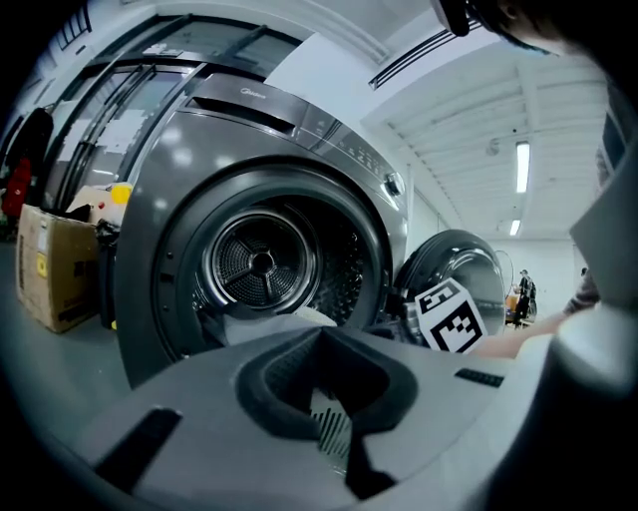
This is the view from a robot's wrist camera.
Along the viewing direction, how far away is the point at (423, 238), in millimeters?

2432 millimeters.

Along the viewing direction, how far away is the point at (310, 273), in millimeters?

761 millimeters.

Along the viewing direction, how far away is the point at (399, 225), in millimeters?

380 millimeters.

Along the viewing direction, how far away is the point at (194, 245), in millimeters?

164 millimeters.

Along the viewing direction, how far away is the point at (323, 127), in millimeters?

237 millimeters.

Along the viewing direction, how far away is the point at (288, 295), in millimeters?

722 millimeters.

